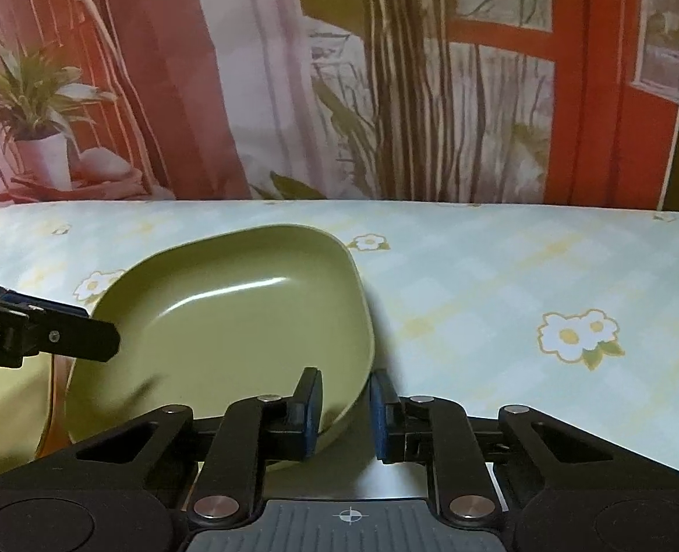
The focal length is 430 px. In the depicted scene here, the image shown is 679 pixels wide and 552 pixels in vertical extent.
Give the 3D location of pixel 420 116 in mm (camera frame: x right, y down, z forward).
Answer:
(66, -130, 334)

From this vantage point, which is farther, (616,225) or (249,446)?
(616,225)

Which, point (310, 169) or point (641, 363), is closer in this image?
point (641, 363)

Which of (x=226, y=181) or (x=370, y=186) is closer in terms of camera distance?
(x=370, y=186)

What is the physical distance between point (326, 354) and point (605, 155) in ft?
0.891

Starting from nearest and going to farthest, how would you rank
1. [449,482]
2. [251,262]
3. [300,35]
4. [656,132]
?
[449,482], [251,262], [656,132], [300,35]

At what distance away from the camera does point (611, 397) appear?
0.165m

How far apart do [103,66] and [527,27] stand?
0.417 meters

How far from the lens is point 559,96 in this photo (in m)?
0.275

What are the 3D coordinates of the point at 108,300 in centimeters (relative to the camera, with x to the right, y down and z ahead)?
(-11.9, 1.3, 20.2)

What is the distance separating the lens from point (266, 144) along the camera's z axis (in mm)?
404

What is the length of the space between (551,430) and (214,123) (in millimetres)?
413

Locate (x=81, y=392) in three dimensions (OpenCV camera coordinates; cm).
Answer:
(-11.9, 5.3, 17.0)

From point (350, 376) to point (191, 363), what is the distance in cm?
8.0

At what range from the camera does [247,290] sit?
22.0 cm

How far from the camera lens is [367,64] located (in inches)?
12.42

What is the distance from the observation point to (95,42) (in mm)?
366

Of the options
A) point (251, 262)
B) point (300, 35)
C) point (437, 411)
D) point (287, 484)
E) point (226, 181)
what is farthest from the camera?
point (226, 181)

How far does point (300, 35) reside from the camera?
31.7 cm

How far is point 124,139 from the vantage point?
1.494 feet

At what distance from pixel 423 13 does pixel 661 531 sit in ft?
1.072

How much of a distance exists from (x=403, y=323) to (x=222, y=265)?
0.326ft

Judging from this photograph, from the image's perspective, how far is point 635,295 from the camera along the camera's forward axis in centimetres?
20.9
